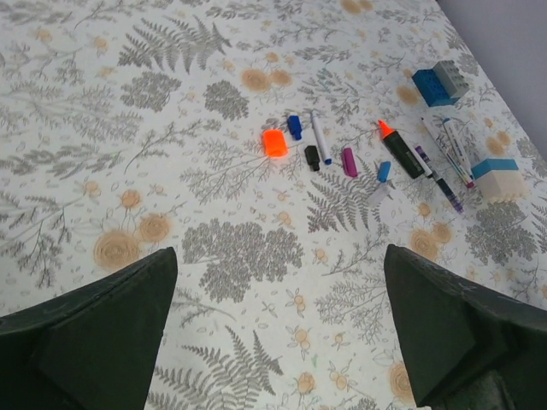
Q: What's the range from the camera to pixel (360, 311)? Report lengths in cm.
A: 40.4 cm
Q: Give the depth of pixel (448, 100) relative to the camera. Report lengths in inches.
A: 23.9 in
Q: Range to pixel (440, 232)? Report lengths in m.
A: 0.493 m
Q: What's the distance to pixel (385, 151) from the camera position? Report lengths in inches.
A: 20.7 in
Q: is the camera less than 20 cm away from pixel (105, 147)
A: nope
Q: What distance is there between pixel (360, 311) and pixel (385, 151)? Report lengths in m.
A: 0.239 m
